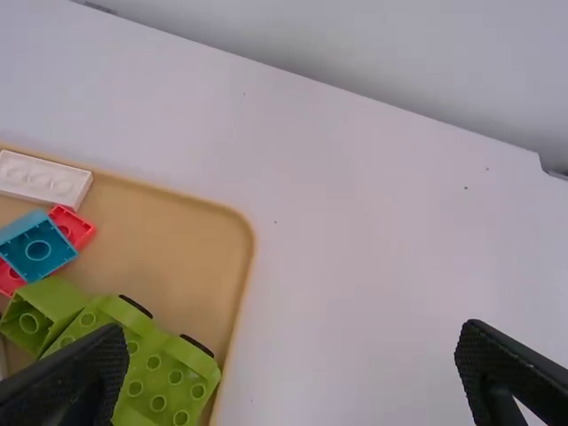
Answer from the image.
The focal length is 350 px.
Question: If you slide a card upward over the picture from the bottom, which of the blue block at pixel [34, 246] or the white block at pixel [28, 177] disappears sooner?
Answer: the blue block

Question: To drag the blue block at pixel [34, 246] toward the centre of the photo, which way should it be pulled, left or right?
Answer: right

